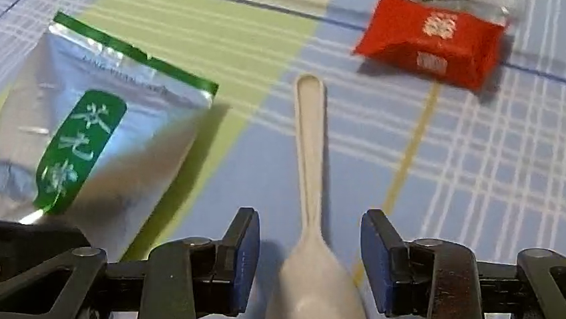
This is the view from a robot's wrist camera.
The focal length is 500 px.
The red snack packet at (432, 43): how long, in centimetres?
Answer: 6.4 cm.
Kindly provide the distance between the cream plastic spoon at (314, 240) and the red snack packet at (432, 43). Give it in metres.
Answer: 0.103 m.
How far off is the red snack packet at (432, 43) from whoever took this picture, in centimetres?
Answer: 21.5 cm.
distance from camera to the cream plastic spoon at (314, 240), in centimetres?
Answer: 16.2 cm.
